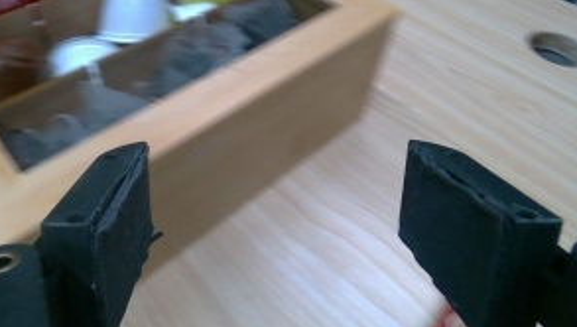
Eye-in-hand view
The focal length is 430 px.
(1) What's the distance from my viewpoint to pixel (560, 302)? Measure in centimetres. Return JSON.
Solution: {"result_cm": 7.0}
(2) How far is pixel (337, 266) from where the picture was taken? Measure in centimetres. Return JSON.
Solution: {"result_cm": 23.6}
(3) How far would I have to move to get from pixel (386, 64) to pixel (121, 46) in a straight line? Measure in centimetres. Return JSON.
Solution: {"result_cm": 20.6}
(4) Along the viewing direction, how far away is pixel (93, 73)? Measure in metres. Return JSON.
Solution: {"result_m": 0.206}
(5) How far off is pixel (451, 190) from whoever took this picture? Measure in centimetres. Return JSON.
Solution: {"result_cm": 8.3}
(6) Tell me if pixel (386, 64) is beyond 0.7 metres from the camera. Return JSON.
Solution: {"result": false}
